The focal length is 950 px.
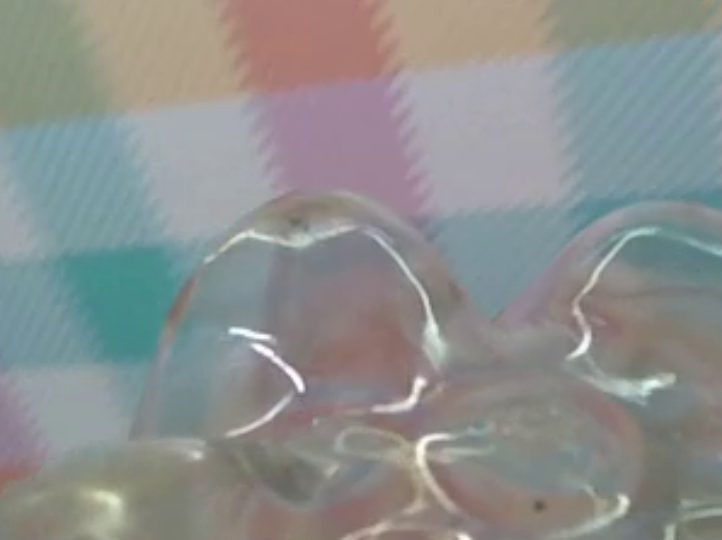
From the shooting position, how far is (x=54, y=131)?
61.3cm

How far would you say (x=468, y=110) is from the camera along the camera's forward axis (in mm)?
529

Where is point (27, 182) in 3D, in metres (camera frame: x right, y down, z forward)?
(-0.207, -0.054, 0.637)

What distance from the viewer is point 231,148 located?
58.4cm

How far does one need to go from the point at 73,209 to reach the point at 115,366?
0.399 ft

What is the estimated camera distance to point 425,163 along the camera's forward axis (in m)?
0.553

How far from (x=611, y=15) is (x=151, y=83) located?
26.6 cm

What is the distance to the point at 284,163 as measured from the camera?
0.578 metres

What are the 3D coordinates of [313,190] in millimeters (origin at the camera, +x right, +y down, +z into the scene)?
(-26, -47, 580)

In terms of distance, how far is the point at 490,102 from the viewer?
523 mm

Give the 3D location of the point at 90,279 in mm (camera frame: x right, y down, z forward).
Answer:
(-176, 8, 662)

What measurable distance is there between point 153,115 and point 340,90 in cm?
11.7

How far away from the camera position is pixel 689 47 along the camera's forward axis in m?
0.478

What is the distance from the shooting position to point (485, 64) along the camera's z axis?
1.685 ft

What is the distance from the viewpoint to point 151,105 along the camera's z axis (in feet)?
1.919
